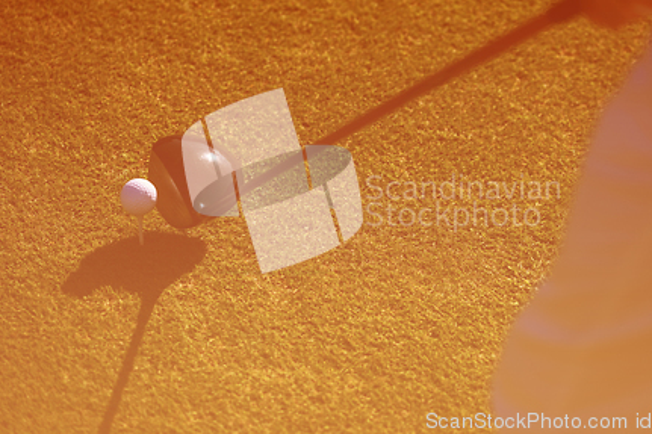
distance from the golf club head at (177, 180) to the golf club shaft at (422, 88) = 29.2 cm
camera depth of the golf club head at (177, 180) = 62.7 cm
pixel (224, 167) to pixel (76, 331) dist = 25.1 cm
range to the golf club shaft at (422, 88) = 64.0 cm
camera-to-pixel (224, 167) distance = 63.6 cm
